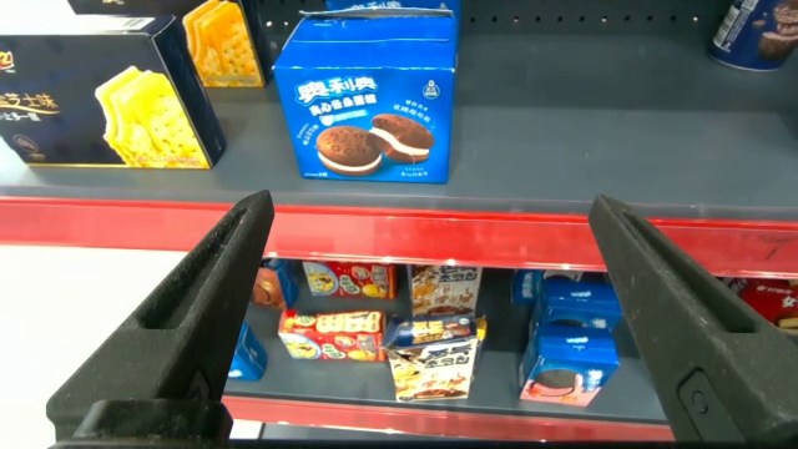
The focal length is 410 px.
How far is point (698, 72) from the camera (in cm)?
38.6
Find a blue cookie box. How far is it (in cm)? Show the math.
Location: (372, 64)
Endpoints: (281, 99), (453, 99)
Span in pixels = 453 - 281 = 172 px
Actual span ≈ 9.8 cm
Depth = focal length · actual span / span in pixels = 410 · 9.8 / 172 = 23.4 cm
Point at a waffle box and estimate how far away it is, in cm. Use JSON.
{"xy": [106, 105], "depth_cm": 26.0}
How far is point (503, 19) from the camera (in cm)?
44.5
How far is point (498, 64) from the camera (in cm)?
39.9
